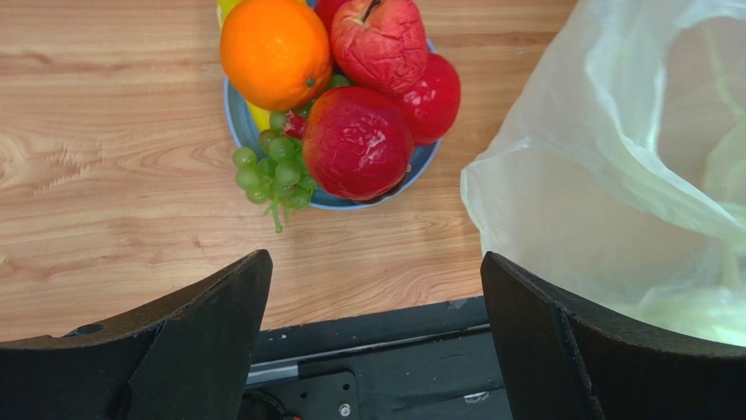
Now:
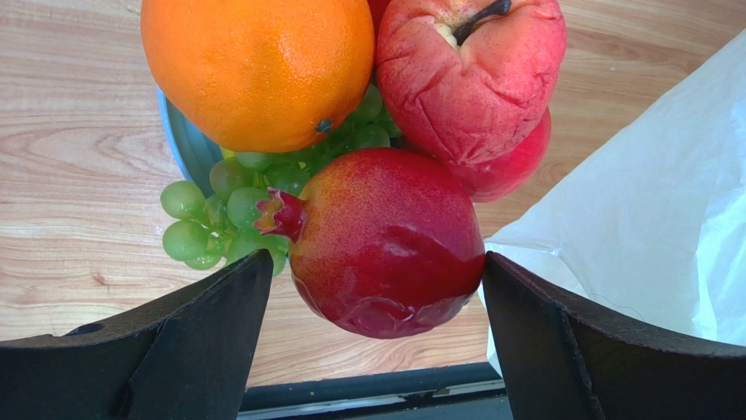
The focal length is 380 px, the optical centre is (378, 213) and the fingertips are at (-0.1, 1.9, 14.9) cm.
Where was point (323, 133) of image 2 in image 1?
[311, 87]
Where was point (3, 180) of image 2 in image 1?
[144, 183]
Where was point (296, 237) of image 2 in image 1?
[302, 137]
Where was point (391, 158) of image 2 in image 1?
[348, 90]
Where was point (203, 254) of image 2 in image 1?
[258, 187]
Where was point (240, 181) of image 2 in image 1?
[275, 136]
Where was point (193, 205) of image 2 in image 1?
[251, 158]
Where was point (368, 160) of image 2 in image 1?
[334, 93]
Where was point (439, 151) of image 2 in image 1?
[370, 79]
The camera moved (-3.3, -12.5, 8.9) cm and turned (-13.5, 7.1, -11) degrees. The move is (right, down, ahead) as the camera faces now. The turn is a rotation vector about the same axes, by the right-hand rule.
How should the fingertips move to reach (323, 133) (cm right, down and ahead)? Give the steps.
In image 1: (311, 87)
Lens distortion: small
Corrected for the turn = (311, 87) rotated by (13.5, -7.1, 11) degrees = (289, -46)
Parallax in y = -46 − 133 = -179 px
Pixels from centre = -46 − 213 = -259 px
Depth = (focal length × move down − pixels from centre × move ahead) / parallax = (380 × (-12.5) − (-259) × 8.9) / (-179) = (-4750 − (-2305.1)) / (-179) = -2444.9 / (-179) = 13.7 cm
Right of the camera = (x − centre x) × depth / focal length = (323 − 378) × 13.7 / 380 = -2.0 cm
Down from the camera = (y − centre y) × depth / focal length = (133 − 213) × 13.7 / 380 = -2.9 cm
From the fingertips = (right, down, depth) − fingertips = (-2.0, -2.9, 13.7) − (-0.1, 1.9, 14.9) = (-1.9, -4.8, -1.2) cm
If I closed now, would that point be between the fingertips? no
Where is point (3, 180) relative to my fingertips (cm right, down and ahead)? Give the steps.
In image 1: (144, 183)
Lens distortion: small
Corrected for the turn = (144, 183) rotated by (13.5, -7.1, 11) degrees = (76, 25)
Parallax in y = 25 − 180 = -155 px
Pixels from centre = 25 − 213 = -188 px
Depth = (focal length × move down − pixels from centre × move ahead) / parallax = (380 × (-12.5) − (-188) × 8.9) / (-155) = (-4750 − (-1673.2)) / (-155) = -3076.8 / (-155) = 19.9 cm
Right of the camera ≈ -19.9 cm
Down from the camera ≈ -1.8 cm
From the fingertips = (right, down, depth) − fingertips = (-19.9, -1.8, 19.9) − (-0.1, 1.9, 14.9) = (-19.8, -3.7, 5.0) cm
If I closed now, would that point be between the fingertips? no
